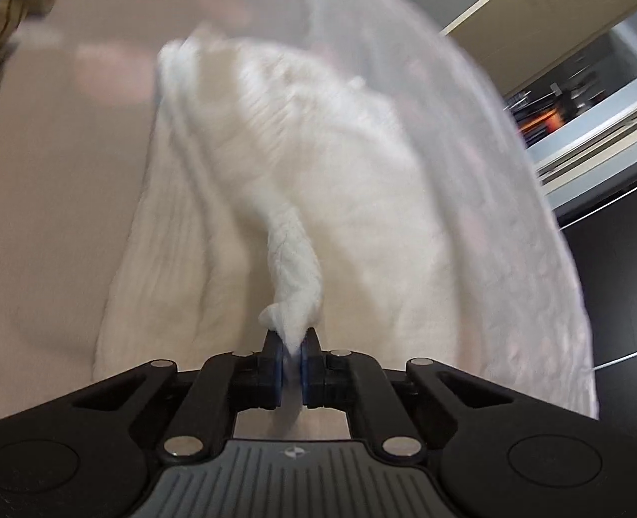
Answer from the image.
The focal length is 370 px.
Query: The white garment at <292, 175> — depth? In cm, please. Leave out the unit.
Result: 23.7
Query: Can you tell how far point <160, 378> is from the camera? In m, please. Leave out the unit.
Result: 0.084
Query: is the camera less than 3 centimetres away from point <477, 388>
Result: No
